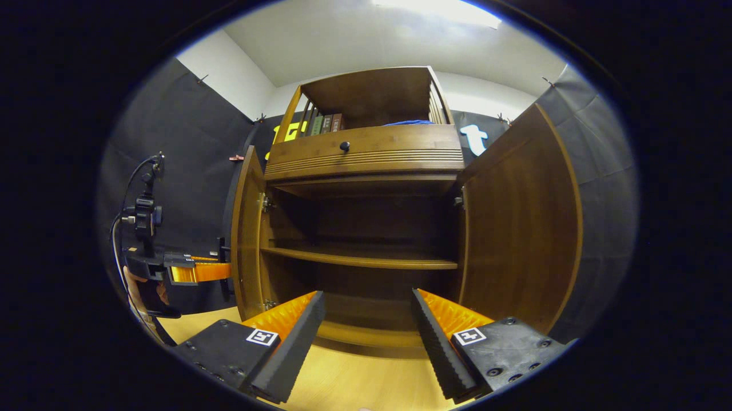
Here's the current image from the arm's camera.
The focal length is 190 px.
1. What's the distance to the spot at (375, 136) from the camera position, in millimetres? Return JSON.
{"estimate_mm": 454}
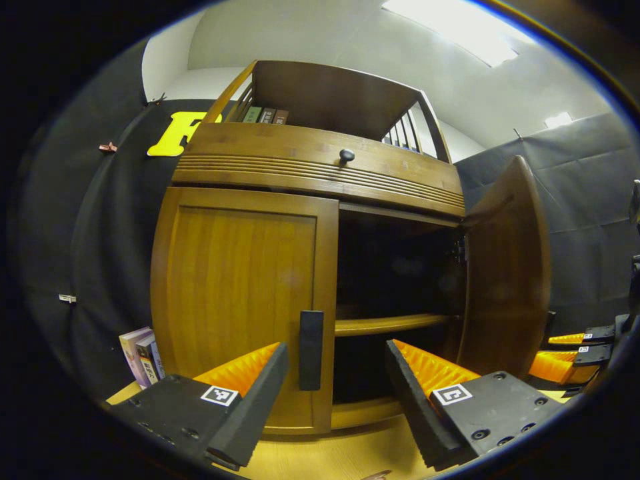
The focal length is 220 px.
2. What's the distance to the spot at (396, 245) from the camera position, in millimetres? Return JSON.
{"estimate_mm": 638}
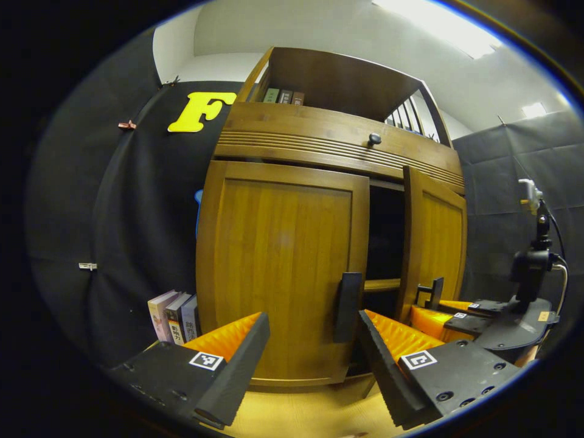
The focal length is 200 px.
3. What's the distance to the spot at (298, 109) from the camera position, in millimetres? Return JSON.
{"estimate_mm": 336}
